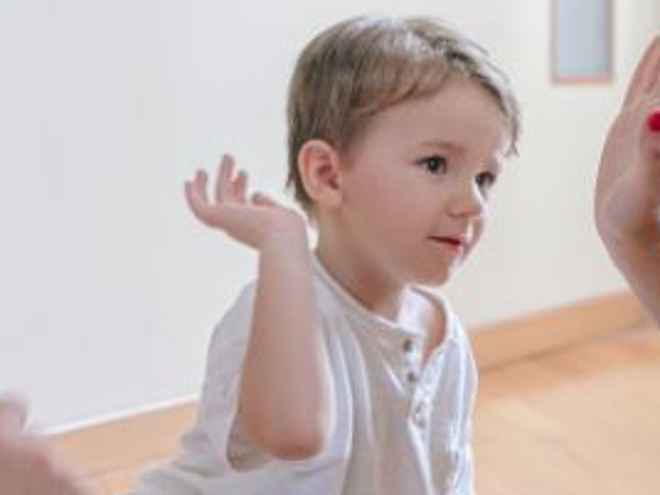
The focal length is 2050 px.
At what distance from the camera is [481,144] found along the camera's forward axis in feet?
6.25

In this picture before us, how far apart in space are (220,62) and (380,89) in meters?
1.39

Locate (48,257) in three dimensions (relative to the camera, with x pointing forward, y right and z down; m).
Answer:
(2.94, -0.40, 0.01)

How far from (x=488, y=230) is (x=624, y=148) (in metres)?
2.46

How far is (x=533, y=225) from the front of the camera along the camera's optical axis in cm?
427

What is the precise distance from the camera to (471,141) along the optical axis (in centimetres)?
190

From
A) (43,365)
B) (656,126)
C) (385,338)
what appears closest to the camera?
(656,126)

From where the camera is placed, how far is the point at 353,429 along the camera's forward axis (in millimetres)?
1835

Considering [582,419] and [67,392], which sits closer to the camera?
[67,392]

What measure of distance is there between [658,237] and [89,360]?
1.57 metres

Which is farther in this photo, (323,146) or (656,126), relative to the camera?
(323,146)

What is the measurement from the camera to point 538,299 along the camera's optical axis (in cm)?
433

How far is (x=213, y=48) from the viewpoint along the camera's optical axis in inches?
127

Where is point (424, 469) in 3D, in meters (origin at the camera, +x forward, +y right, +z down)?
(1.86, 0.09, 0.20)

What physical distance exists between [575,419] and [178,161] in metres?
0.88

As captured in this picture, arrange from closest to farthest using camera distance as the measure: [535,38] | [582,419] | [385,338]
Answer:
[385,338] → [582,419] → [535,38]

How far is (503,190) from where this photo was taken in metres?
4.13

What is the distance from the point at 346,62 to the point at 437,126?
0.35 feet

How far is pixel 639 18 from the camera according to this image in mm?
4726

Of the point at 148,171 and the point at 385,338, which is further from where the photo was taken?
the point at 148,171

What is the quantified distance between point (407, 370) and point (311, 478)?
14cm

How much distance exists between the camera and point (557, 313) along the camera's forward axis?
441 cm

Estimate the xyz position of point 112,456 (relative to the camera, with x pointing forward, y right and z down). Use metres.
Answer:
(3.05, -0.32, 0.31)
